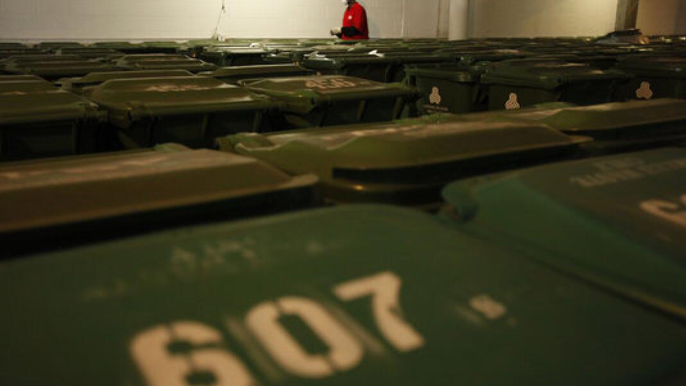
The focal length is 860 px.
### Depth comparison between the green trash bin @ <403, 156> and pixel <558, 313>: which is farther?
the green trash bin @ <403, 156>

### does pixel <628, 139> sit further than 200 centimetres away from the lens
no

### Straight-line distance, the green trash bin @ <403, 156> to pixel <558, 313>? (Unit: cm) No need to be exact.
about 43 centimetres

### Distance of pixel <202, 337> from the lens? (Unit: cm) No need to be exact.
about 81 centimetres

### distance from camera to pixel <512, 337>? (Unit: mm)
about 822 millimetres

